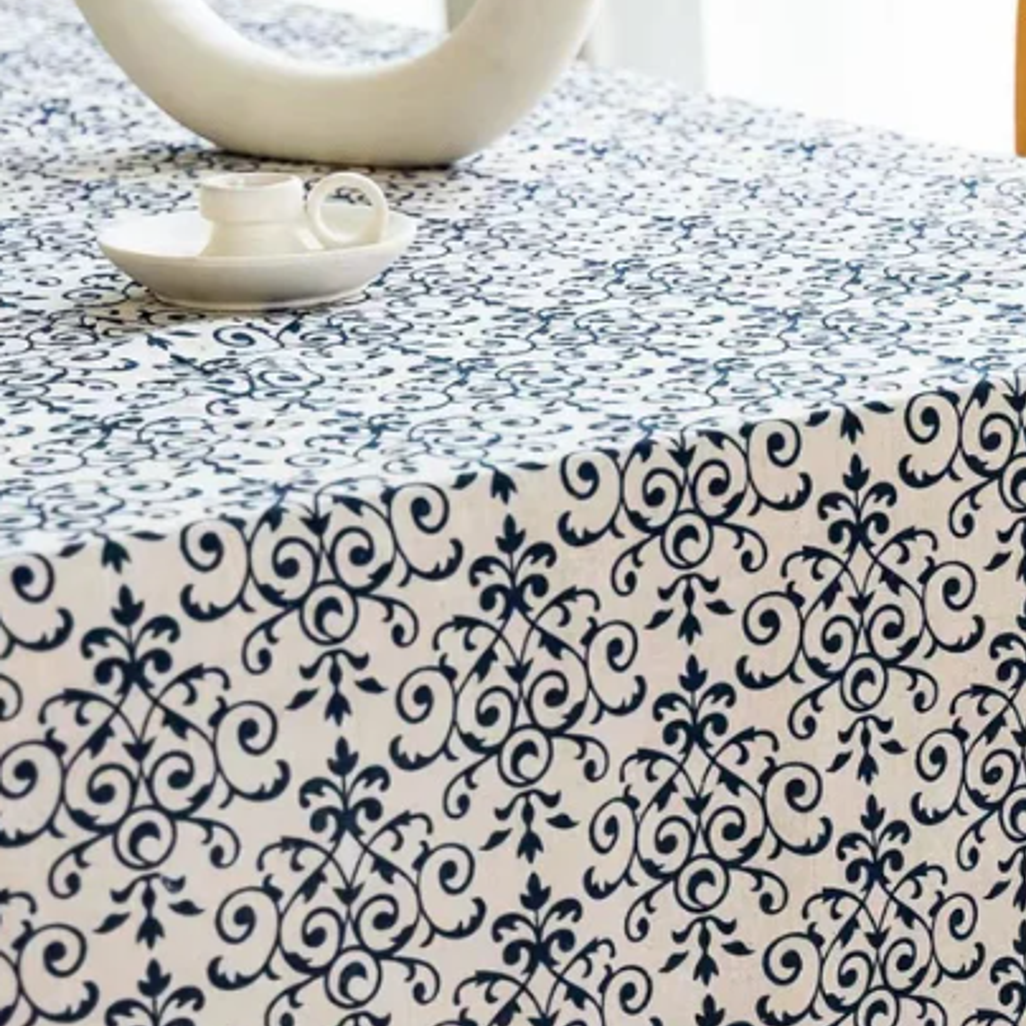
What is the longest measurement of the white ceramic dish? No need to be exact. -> close to 0.1 meters
